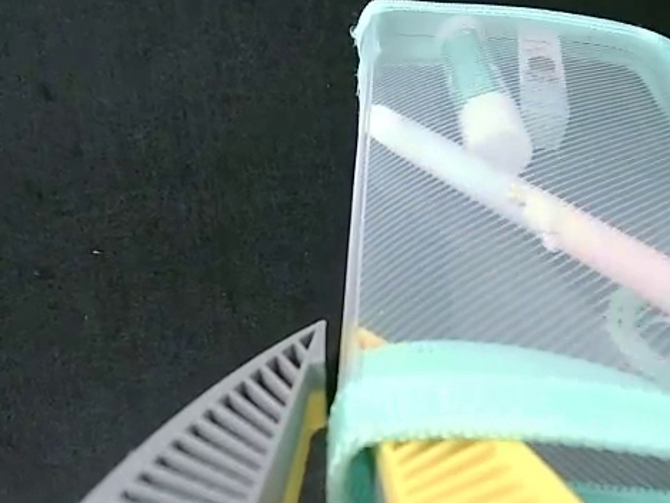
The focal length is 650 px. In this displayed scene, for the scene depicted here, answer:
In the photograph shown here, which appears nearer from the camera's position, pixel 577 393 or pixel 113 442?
pixel 577 393

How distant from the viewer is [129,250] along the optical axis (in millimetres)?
273

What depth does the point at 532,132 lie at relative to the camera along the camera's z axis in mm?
214

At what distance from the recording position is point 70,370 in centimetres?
27.5

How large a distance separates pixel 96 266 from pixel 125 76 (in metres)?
0.080

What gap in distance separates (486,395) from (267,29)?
209 mm

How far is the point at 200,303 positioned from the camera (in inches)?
10.65

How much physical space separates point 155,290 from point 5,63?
0.115 metres

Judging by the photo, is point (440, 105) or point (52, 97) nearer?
point (440, 105)

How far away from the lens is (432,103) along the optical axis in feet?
0.736

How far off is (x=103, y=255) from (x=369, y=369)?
0.629 ft

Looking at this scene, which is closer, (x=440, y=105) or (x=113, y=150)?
(x=440, y=105)

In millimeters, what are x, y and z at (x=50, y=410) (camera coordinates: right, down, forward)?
(-117, 65, 276)

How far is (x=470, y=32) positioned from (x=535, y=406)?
186mm

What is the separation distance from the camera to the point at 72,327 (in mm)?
275

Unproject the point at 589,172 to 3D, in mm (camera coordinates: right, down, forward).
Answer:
(80, -25, 202)

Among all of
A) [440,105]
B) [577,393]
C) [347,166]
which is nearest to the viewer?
[577,393]

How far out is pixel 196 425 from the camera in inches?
3.95

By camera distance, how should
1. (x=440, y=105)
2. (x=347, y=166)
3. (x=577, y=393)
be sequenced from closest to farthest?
(x=577, y=393) → (x=440, y=105) → (x=347, y=166)

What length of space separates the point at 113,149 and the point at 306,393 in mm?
195

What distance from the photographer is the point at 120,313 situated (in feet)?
0.897

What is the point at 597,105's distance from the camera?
0.740 ft

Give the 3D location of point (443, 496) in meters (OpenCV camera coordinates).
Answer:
(0.014, 0.032, 0.086)
